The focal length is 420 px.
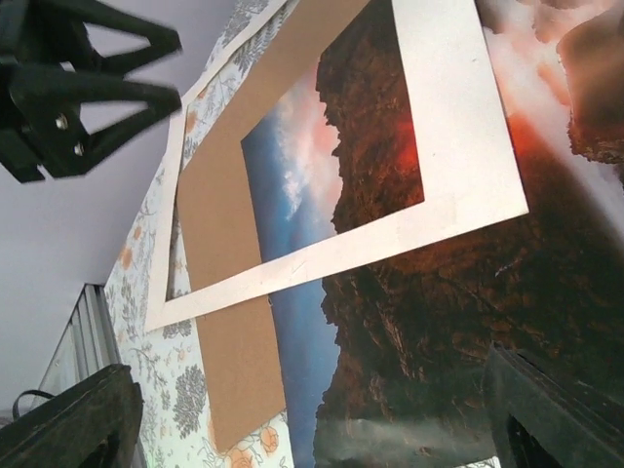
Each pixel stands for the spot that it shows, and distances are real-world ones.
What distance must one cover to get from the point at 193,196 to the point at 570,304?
0.37m

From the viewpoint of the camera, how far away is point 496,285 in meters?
0.20

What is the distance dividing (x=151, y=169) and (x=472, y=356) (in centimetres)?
53.3

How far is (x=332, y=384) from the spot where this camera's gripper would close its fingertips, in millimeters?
168

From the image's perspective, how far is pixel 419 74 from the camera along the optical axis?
26.1 cm

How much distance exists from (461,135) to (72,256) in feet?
1.95

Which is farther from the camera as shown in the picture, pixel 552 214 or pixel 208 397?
pixel 208 397

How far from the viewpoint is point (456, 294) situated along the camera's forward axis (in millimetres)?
211

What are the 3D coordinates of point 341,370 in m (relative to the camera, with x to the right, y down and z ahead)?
(0.018, 0.082, 0.251)

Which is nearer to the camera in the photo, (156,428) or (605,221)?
(605,221)

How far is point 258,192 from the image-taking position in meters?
0.36

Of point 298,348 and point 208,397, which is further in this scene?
point 208,397

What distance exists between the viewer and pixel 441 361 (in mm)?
209

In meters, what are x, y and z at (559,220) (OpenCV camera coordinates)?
(0.109, -0.006, 0.185)

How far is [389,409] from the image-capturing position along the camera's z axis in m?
0.22

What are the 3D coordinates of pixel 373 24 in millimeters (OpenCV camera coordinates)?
(45, -151, 303)

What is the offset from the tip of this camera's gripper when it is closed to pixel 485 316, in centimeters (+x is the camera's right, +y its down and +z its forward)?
(8.2, 0.4, 10.3)

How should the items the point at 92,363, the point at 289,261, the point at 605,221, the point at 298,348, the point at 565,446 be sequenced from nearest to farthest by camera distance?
the point at 565,446 < the point at 605,221 < the point at 298,348 < the point at 289,261 < the point at 92,363

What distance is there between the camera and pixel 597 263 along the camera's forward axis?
0.17 metres

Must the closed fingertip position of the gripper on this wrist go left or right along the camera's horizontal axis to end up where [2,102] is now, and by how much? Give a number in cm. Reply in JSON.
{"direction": "left", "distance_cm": 15.9}

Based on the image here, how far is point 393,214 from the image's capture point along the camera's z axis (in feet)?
0.82

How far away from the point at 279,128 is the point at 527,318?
248mm

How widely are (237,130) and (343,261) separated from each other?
0.21m

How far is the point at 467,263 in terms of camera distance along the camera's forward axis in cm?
21.1

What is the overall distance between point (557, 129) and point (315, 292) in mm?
166

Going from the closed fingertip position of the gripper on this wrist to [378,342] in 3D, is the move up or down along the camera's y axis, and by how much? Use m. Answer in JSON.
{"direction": "down", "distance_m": 0.027}

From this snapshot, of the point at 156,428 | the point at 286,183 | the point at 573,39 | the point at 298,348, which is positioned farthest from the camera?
the point at 156,428
